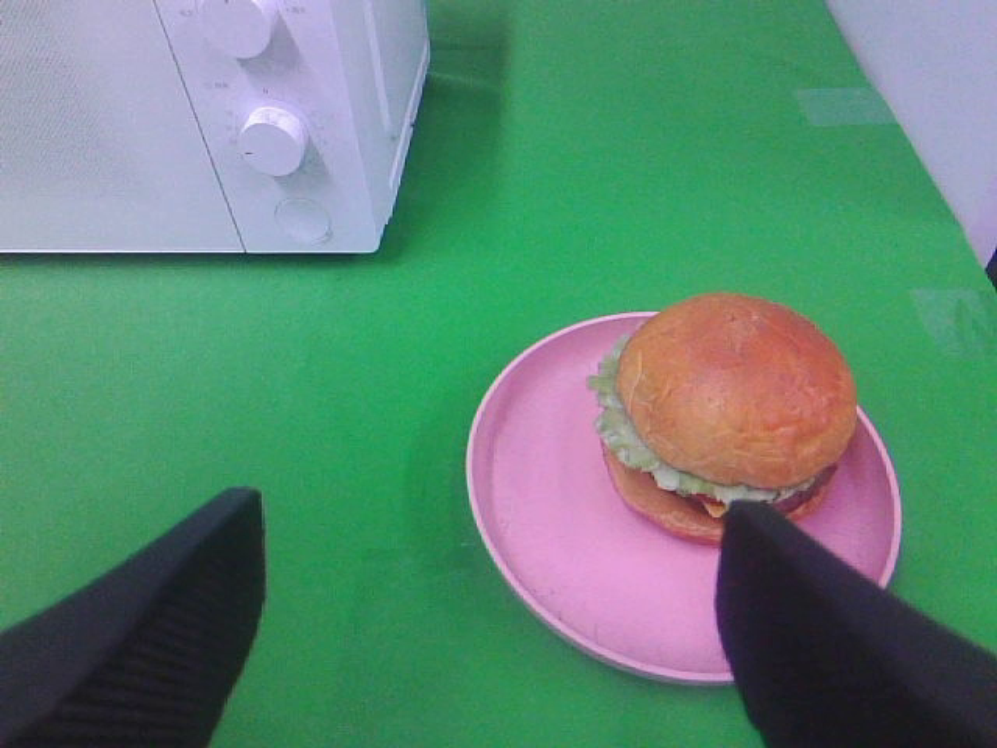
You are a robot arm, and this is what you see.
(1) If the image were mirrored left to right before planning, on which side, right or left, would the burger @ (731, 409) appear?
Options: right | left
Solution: left
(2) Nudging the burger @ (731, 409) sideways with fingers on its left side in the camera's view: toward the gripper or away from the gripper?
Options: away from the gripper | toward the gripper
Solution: away from the gripper
